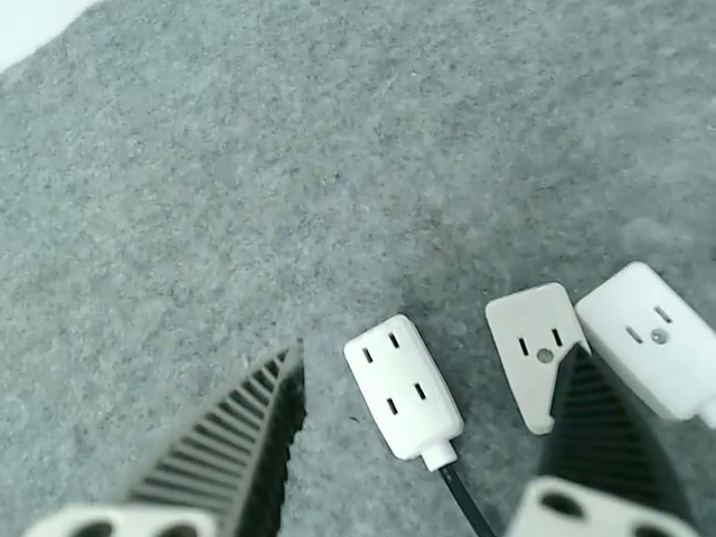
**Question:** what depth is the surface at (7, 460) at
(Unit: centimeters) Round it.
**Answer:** Roughly 24 centimeters.

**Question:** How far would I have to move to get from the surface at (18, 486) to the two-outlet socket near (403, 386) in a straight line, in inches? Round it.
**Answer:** The distance is about 7 inches.

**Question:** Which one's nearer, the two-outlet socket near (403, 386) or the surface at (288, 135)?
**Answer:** The two-outlet socket near (403, 386), it seems.

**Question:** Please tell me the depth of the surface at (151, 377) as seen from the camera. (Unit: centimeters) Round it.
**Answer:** 23 centimeters from the camera.

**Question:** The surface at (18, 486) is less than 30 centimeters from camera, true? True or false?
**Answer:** true

